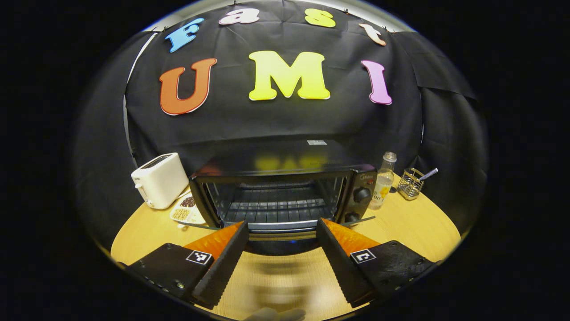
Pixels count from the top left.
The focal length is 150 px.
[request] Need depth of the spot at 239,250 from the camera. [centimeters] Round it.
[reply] Approximately 10 centimeters.
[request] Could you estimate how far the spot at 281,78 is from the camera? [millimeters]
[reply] 486 millimeters or so.
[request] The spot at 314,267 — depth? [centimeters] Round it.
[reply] Depth: 19 centimeters.
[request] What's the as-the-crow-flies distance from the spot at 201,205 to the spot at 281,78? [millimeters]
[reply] Straight line: 568 millimeters.
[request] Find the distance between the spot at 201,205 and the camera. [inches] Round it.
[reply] I'd say 8 inches.
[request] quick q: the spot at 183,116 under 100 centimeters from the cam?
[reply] Yes
